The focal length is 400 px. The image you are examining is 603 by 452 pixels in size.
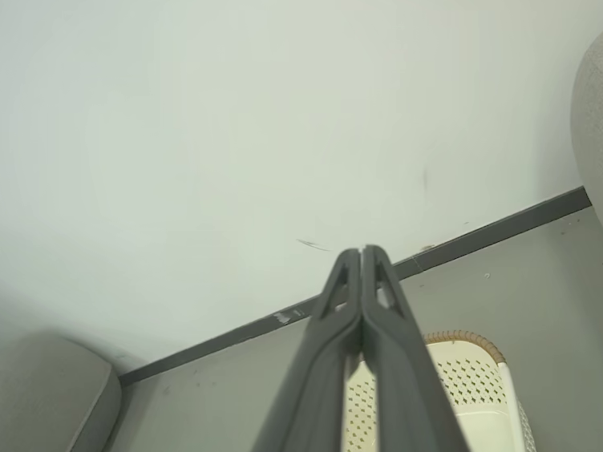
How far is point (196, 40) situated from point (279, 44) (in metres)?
0.112

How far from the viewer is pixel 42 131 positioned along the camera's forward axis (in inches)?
27.20

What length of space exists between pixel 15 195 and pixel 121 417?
2.254 ft

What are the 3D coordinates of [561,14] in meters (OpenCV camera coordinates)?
(0.308, -0.251, 0.438)

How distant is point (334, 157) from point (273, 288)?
0.360 m

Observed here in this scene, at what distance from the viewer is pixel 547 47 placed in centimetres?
46.4

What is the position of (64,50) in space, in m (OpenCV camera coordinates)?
(-0.331, -0.247, 0.589)

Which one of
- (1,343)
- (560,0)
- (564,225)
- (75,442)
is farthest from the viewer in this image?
(1,343)

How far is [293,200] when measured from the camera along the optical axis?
0.697 metres

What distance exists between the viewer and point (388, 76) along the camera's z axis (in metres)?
0.528

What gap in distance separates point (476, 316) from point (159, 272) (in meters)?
0.658

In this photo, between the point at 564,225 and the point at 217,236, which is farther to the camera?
the point at 217,236

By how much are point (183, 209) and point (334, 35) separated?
41.7cm

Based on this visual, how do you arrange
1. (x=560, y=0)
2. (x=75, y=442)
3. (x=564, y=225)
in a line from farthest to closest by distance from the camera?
(x=75, y=442) > (x=564, y=225) > (x=560, y=0)

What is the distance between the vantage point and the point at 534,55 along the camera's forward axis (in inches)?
18.62

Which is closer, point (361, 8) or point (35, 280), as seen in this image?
point (361, 8)

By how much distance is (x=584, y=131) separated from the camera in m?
0.360

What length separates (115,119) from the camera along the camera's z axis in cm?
65.2

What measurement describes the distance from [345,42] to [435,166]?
0.749ft

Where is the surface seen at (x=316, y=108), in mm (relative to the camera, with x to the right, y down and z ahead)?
(24, -170, 577)

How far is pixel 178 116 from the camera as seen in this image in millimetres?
629

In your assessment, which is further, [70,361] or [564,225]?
[70,361]

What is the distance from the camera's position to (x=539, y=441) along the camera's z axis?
1.386 ft
